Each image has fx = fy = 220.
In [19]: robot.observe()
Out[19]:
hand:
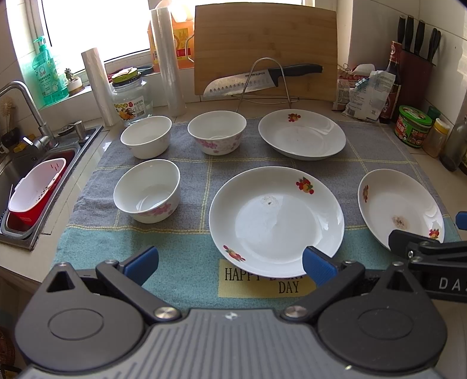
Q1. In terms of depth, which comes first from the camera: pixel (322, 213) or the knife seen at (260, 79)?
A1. pixel (322, 213)

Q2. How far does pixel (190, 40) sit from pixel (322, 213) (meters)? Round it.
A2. 0.51

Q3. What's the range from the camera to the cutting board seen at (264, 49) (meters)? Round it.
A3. 0.45

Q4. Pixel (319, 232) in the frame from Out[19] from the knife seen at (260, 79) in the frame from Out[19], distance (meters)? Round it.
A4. 0.38

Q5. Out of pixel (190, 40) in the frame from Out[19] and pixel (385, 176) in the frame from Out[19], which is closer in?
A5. pixel (385, 176) in the frame from Out[19]

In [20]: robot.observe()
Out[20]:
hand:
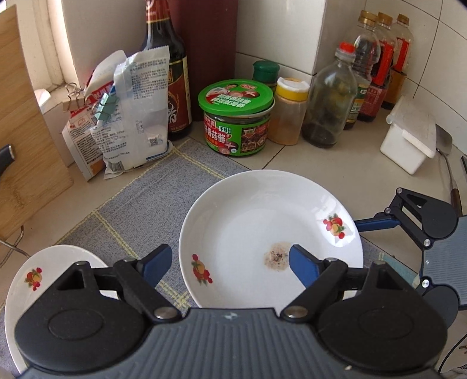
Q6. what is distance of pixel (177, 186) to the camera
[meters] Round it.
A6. 0.28

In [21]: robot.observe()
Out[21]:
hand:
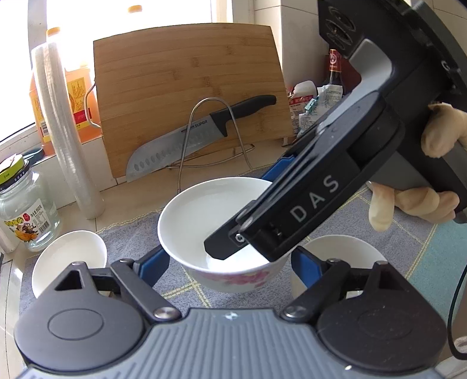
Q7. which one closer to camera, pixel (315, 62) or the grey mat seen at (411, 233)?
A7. grey mat seen at (411, 233)

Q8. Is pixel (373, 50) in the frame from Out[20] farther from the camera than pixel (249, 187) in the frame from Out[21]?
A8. Yes

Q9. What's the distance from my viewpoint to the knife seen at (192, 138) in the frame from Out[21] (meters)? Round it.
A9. 0.36

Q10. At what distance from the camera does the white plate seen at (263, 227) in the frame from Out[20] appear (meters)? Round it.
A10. 0.25

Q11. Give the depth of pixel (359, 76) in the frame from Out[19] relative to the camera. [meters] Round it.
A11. 0.49

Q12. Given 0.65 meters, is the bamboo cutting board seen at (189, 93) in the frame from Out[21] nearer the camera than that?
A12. Yes

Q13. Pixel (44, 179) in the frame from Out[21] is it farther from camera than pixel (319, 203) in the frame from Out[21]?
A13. Yes

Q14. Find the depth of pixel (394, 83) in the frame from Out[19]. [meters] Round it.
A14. 0.42

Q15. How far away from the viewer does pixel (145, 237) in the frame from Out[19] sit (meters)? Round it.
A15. 0.31

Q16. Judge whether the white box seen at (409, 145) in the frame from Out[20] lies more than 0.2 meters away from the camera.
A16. Yes

